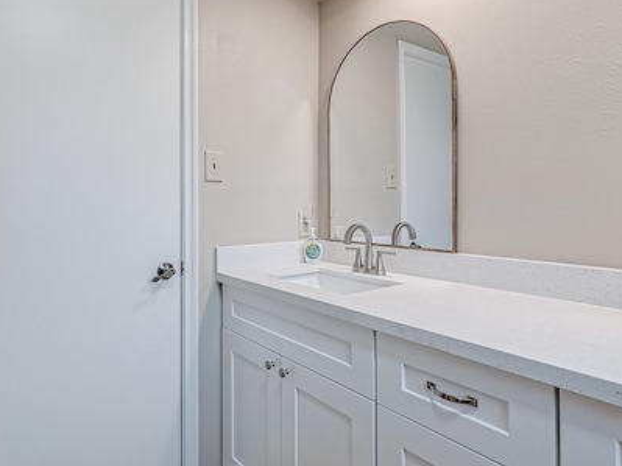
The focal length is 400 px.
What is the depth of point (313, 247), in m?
1.906
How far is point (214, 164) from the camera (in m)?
1.691
